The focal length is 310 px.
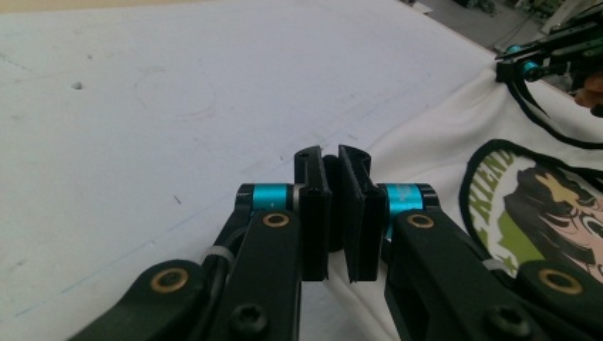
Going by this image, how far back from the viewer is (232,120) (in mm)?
199

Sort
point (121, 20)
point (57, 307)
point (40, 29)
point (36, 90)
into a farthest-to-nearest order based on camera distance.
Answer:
point (121, 20) > point (40, 29) > point (36, 90) > point (57, 307)

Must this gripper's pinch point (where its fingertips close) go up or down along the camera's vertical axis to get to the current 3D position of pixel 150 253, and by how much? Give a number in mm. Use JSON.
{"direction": "down", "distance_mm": 27}

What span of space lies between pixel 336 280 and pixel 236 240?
0.070 meters

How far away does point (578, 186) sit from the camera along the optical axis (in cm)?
27.0

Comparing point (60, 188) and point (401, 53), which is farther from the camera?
point (401, 53)

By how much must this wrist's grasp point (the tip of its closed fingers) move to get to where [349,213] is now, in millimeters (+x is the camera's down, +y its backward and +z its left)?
(5, 21, -5)

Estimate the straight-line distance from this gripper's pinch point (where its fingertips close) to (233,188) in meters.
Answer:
0.067

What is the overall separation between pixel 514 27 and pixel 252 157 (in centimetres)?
412.2

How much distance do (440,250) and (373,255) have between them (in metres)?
0.026

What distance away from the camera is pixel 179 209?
14.5cm

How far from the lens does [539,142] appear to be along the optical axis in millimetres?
305

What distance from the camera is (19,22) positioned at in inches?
8.01

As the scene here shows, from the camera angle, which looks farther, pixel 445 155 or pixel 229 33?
pixel 229 33

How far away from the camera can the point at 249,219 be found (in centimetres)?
8.3

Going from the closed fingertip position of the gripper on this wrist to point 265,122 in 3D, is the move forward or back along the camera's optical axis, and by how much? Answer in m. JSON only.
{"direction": "forward", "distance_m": 0.093}

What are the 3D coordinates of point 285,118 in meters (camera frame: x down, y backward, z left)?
(-0.036, -0.215, 0.011)

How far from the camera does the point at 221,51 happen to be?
252 millimetres

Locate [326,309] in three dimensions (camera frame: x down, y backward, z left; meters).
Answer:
(0.060, -0.133, -0.011)

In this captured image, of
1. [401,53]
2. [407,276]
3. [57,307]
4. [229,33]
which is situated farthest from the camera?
[401,53]

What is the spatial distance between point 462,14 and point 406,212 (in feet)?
12.649

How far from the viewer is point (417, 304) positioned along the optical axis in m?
0.070

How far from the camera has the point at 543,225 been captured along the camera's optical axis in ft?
0.724

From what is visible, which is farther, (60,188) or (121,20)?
(121,20)

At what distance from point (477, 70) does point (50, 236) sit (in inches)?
18.42

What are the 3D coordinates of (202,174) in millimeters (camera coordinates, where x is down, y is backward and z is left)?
(2, -163, 52)

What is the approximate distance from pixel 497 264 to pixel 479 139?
9.67 inches
